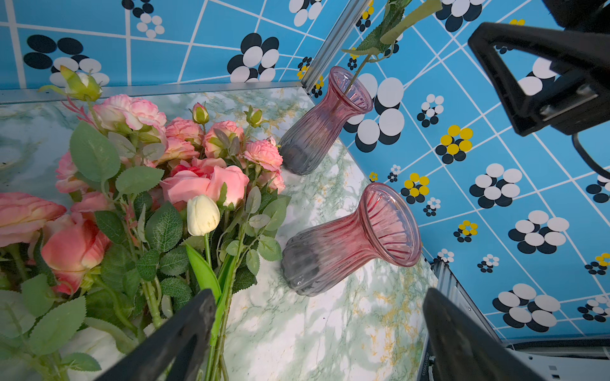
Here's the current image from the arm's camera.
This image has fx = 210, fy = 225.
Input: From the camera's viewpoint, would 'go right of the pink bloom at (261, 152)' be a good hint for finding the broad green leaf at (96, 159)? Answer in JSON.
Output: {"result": "no"}
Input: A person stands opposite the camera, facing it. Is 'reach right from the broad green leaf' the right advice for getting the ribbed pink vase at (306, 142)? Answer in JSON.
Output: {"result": "no"}
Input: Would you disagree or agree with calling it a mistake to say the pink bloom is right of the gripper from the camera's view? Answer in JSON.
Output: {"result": "agree"}
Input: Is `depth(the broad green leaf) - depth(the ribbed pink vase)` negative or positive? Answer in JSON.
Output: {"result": "negative"}
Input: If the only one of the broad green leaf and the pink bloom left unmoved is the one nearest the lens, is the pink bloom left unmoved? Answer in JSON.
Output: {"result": "no"}
